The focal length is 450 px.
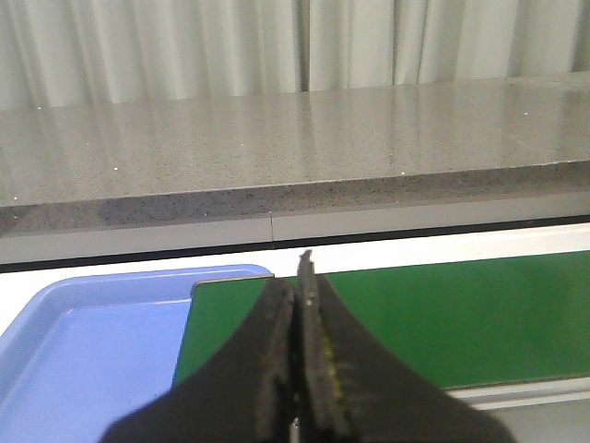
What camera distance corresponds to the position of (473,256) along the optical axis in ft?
1.895

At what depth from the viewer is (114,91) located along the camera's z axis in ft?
3.603

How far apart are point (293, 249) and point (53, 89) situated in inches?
31.56

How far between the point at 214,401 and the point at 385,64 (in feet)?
3.794

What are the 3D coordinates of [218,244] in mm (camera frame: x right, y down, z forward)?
(-105, 59, 618)

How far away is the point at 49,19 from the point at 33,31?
0.143 feet

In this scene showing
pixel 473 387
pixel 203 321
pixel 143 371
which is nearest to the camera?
pixel 473 387

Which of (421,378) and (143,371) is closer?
(421,378)

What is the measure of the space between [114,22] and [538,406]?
1.074 meters

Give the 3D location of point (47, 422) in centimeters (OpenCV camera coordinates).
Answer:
(-20.4, 18.1, 37.3)

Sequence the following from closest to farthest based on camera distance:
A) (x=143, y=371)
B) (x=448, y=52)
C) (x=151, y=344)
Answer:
(x=143, y=371)
(x=151, y=344)
(x=448, y=52)

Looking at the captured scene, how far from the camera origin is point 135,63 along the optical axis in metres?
1.082

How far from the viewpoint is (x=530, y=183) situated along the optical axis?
0.603 metres

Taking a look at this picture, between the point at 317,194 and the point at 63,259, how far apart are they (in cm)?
35.0

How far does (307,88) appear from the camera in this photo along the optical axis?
1.164 meters

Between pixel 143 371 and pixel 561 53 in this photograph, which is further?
pixel 561 53

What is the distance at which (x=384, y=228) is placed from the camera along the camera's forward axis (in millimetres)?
629

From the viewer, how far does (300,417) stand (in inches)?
3.57

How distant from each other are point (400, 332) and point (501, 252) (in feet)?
0.967

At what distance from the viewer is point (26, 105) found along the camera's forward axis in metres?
1.119

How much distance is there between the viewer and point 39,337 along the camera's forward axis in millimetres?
460

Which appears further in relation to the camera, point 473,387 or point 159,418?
point 473,387

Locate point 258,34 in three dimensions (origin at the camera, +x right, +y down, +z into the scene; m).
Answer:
(-0.090, -0.400, 1.093)
